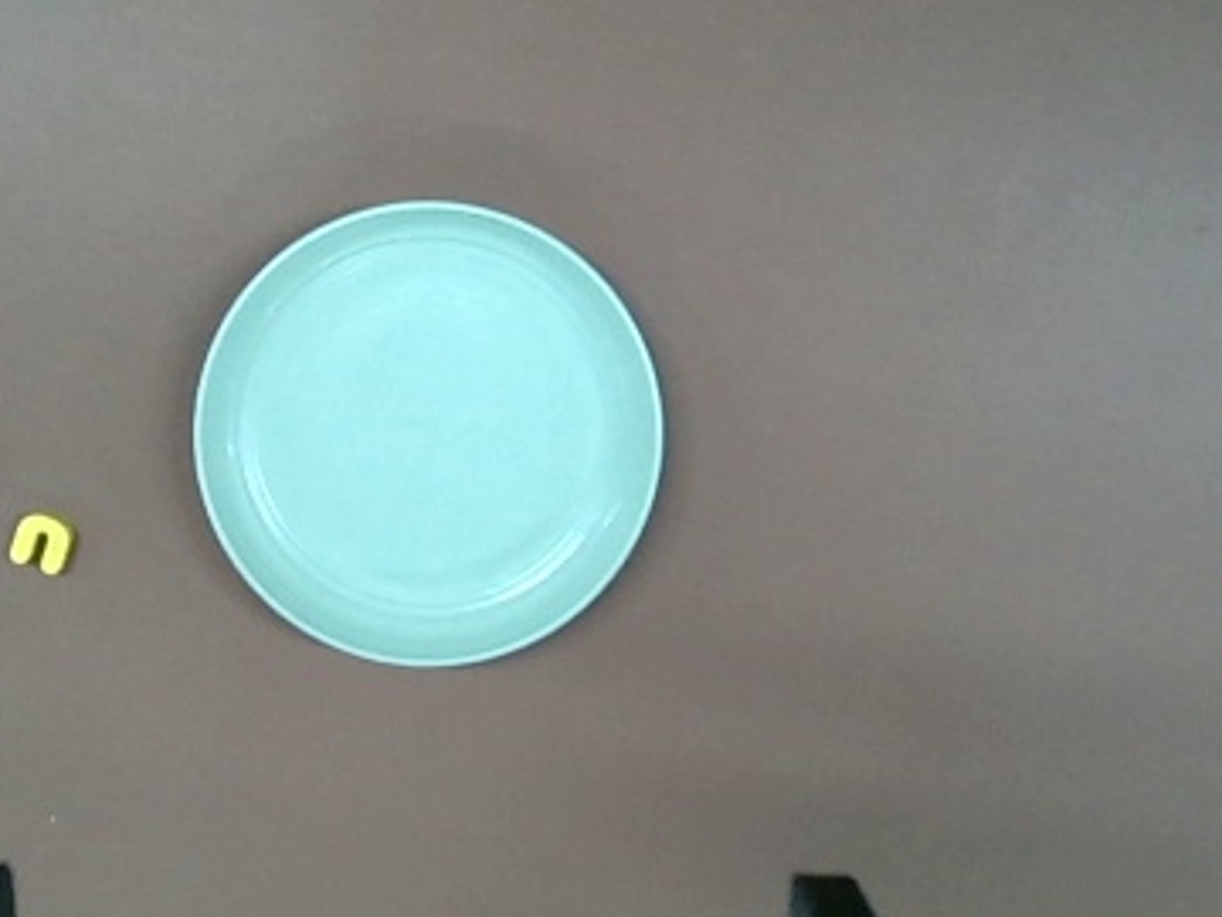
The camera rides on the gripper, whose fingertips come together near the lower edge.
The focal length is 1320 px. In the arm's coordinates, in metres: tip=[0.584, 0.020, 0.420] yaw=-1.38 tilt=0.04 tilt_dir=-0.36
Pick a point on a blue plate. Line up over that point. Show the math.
Blue plate: at (429, 436)
Spot straight below the gripper: (449, 477)
Error right in the picture ~ -0.009 m
Error up in the picture ~ 0.018 m
Picture right, in the arm's axes = (cos(yaw), sin(yaw)) = (cos(-1.38), sin(-1.38)) = (0.190, -0.982)
Picture up, in the arm's axes = (-sin(yaw), cos(yaw)) = (0.982, 0.190)
Move = error right * picture right + error up * picture up = -0.009 * (0.190, -0.982) + 0.018 * (0.982, 0.190) = (0.016, 0.012) m
New position = tip + move = (0.584, 0.020) + (0.016, 0.012) = (0.600, 0.032) m
Length of the move = sqrt(0.016**2 + 0.012**2) = 0.02000 m
Lined up before moving (within 0.02 m)? 0.02000 >= 0.02, so no
